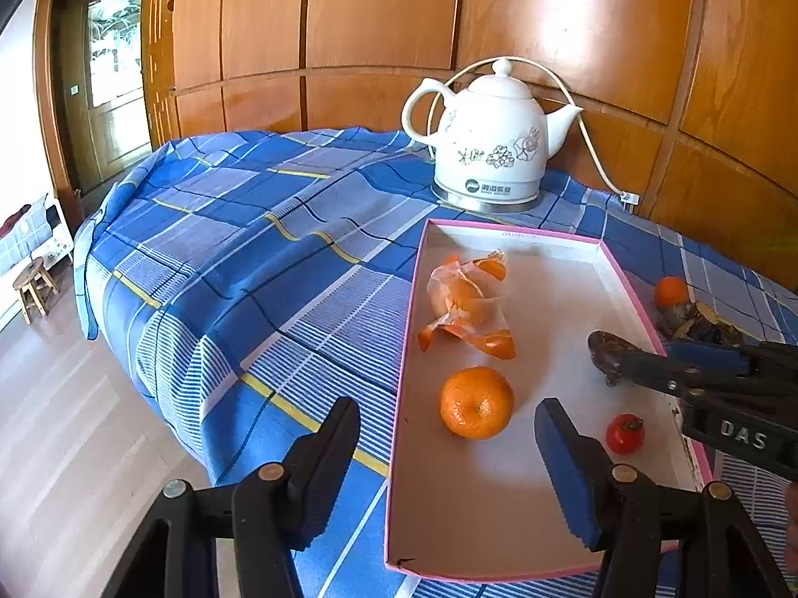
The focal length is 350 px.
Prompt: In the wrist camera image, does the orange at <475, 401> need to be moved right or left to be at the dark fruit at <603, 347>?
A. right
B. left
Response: A. right

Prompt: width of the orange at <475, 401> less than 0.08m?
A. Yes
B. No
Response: A. Yes

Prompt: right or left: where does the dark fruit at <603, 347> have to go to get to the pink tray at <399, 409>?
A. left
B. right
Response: A. left

